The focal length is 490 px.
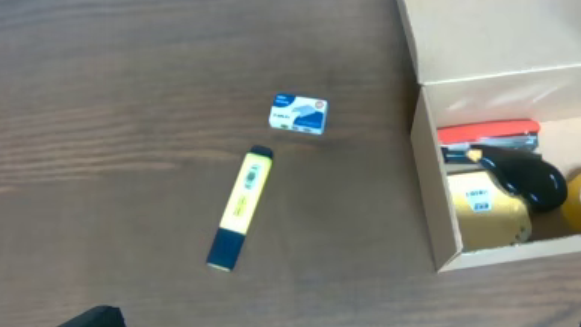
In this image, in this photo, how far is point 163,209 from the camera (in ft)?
1.54

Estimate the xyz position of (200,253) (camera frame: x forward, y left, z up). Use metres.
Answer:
(0.450, 0.080, -0.081)

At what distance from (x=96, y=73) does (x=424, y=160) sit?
35.5cm

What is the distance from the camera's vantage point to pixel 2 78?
54.7cm

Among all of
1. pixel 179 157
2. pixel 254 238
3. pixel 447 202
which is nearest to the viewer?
pixel 447 202

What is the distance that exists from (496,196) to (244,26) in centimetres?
31.7

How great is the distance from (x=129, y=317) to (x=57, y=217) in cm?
12.2

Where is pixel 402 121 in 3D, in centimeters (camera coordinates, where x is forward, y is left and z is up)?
(47.2, -11.1, 4.1)

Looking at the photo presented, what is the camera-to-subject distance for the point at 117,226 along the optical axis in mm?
470

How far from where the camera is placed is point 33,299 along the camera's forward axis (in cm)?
45.5

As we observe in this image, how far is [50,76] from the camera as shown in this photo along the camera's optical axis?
0.54 metres

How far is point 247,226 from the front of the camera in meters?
0.44

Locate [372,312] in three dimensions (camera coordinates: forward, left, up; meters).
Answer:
(0.412, -0.071, -0.128)

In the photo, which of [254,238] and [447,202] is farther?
[254,238]

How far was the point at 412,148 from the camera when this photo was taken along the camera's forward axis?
46.1 centimetres

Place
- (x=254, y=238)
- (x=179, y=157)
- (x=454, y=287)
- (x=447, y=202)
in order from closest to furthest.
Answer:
(x=447, y=202)
(x=454, y=287)
(x=254, y=238)
(x=179, y=157)

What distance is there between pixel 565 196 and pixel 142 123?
0.41 metres

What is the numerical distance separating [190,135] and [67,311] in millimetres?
191

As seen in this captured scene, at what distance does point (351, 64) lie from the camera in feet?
1.65

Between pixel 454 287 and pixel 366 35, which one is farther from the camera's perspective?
pixel 366 35

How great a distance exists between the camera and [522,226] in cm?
40.4

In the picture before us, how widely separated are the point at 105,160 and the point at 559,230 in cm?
43.4

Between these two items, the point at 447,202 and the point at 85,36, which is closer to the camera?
the point at 447,202
